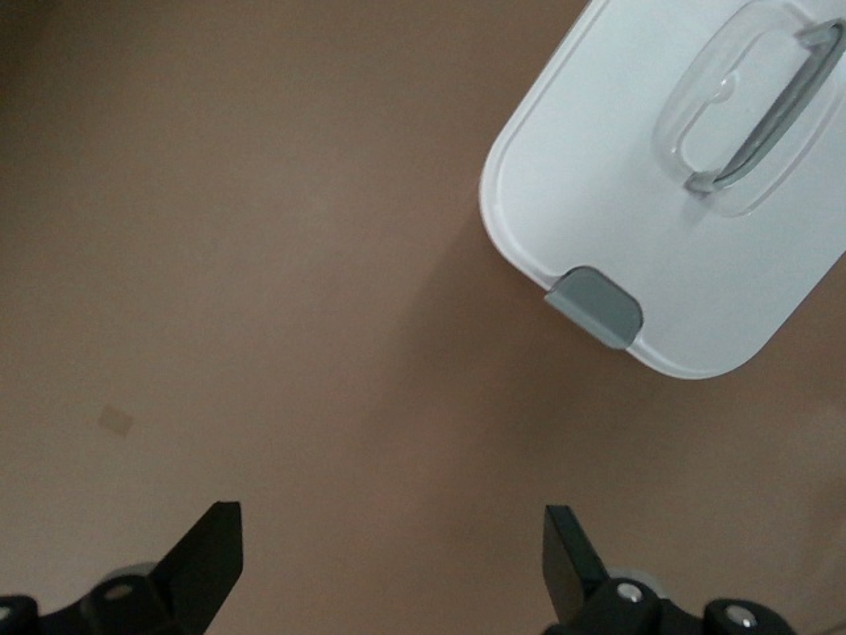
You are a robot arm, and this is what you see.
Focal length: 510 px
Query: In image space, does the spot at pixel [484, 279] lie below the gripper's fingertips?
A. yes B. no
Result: B
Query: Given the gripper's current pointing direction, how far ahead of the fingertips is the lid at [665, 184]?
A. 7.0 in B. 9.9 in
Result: A
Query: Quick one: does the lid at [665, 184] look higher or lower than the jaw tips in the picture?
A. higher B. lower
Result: A
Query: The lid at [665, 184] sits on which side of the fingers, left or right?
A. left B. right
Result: B
